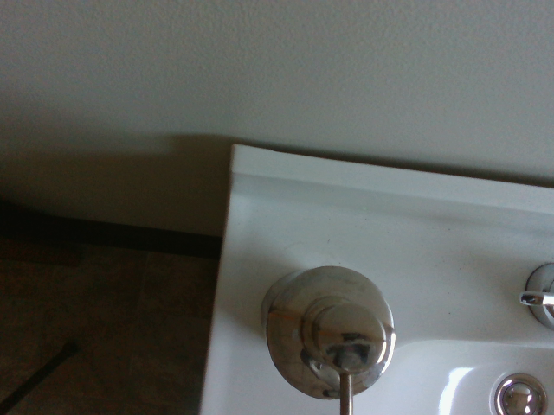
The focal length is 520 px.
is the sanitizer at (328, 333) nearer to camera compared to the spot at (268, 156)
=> yes
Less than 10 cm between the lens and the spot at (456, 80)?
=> no
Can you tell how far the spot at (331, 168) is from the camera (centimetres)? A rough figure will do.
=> 37 cm
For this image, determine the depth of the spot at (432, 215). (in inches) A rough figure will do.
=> 16 in
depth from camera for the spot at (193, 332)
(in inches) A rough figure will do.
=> 48 in
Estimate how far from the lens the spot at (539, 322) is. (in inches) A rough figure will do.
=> 17 in
